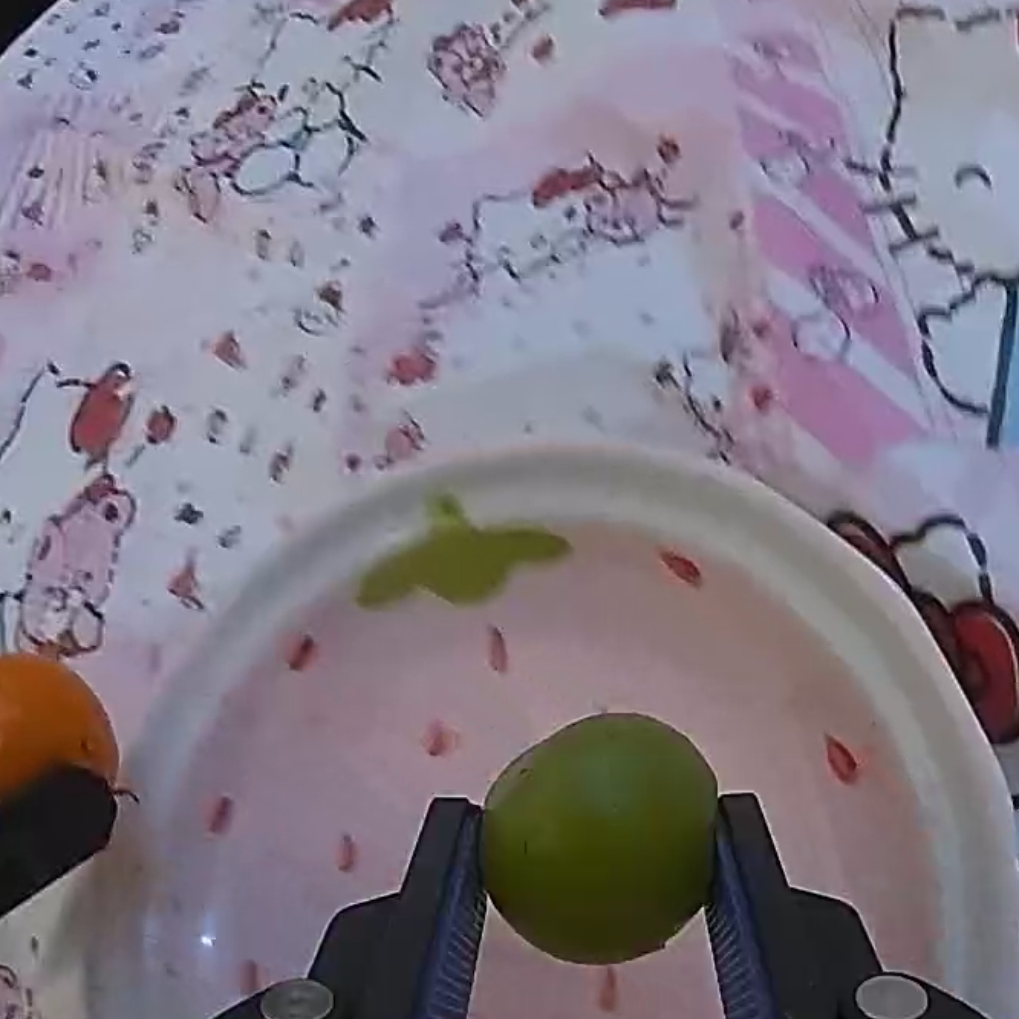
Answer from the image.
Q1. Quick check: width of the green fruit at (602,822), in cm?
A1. The breadth of the green fruit at (602,822) is about 2.9 cm.

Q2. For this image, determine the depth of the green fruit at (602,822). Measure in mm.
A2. The green fruit at (602,822) lies at roughly 107 mm from the camera.

